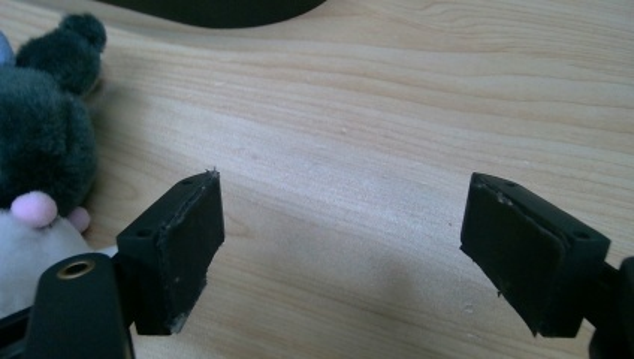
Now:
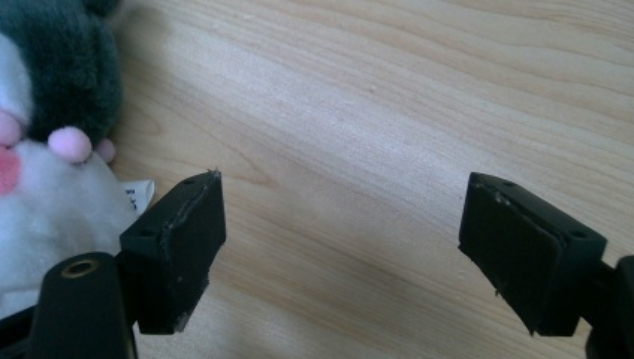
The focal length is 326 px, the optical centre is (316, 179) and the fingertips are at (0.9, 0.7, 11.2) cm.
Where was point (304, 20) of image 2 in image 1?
[271, 80]
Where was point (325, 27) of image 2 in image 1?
[291, 83]
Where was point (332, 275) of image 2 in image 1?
[324, 326]
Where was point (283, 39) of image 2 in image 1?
[253, 98]
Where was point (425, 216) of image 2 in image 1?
[416, 248]
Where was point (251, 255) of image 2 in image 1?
[235, 312]
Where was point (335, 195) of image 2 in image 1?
[318, 238]
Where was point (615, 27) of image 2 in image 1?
[563, 50]
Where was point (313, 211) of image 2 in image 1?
[296, 258]
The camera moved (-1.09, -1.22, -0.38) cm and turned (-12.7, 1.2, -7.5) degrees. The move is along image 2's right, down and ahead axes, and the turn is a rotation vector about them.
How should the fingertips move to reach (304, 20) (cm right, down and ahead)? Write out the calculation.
In image 1: (271, 80)
Lens distortion: small
Without the rotation = (271, 80) rotated by (12.7, -1.2, 7.5) degrees = (279, -13)
Parallax in y = -13 − 20 = -33 px
Pixels from centre = -13 − 179 = -192 px
Depth = (focal length × move down − pixels from centre × move ahead) / parallax = (326 × (-1.22) − (-192) × (-0.38)) / (-33) = (-397.72 − 72.96) / (-33) = -470.68 / (-33) = 14.3 cm
Right of the camera = (x − centre x) × depth / focal length = (304 − 316) × 14.3 / 326 = -0.5 cm
Down from the camera = (y − centre y) × depth / focal length = (20 − 179) × 14.3 / 326 = -7.0 cm
Offset = (right, down, depth) − fingertips = (-0.5, -7.0, 14.3) − (0.9, 0.7, 11.2) = (-1.4, -7.7, 3.1) cm
Would the fingertips close on that exact spot? no
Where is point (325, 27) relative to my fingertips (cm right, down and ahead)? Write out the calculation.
In image 1: (291, 83)
Lens distortion: small
Without the rotation = (291, 83) rotated by (12.7, -1.2, 7.5) degrees = (300, -6)
Parallax in y = -6 − 27 = -33 px
Pixels from centre = -6 − 179 = -185 px
Depth = (focal length × move down − pixels from centre × move ahead) / parallax = (326 × (-1.22) − (-185) × (-0.38)) / (-33) = (-397.72 − 70.3) / (-33) = -468.02 / (-33) = 14.2 cm
Right of the camera = (x − centre x) × depth / focal length = (325 − 316) × 14.2 / 326 = 0.4 cm
Down from the camera = (y − centre y) × depth / focal length = (27 − 179) × 14.2 / 326 = -6.6 cm
Offset = (right, down, depth) − fingertips = (0.4, -6.6, 14.2) − (0.9, 0.7, 11.2) = (-0.5, -7.3, 3.0) cm
Would the fingertips close on that exact spot? no
